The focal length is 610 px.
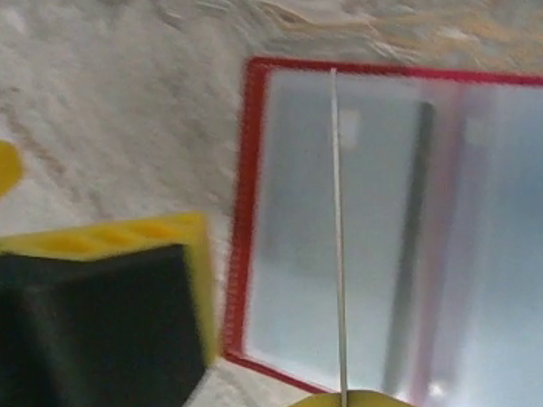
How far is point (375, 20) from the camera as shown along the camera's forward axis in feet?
0.578

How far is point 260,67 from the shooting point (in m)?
0.204

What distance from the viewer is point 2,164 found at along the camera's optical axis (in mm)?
228

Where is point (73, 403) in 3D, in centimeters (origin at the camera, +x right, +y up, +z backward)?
(-3.8, -3.8, -12.1)

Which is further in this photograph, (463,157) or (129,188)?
(129,188)

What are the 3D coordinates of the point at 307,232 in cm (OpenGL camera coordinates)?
(1.2, -0.9, -19.5)

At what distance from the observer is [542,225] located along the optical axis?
15.0cm

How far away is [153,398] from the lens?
137 millimetres

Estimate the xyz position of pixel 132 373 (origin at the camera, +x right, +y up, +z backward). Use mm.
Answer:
(-29, -35, -129)

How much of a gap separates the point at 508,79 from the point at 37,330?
12.4cm

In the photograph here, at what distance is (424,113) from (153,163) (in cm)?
11.5

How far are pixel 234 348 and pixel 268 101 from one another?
0.088m

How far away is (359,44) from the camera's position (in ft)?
0.590

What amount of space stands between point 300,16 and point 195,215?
7.5cm

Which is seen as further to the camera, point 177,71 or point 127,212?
point 127,212

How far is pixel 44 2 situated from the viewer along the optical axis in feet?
0.904

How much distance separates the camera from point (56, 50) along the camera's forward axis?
0.895 feet

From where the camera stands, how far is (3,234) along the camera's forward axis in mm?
311

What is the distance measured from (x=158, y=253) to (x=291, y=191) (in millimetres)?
74

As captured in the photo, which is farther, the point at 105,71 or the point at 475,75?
the point at 105,71

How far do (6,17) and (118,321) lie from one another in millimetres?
224

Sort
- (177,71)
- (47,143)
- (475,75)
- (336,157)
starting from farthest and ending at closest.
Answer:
(47,143) > (177,71) > (336,157) > (475,75)

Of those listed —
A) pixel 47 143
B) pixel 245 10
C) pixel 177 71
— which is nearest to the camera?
pixel 245 10
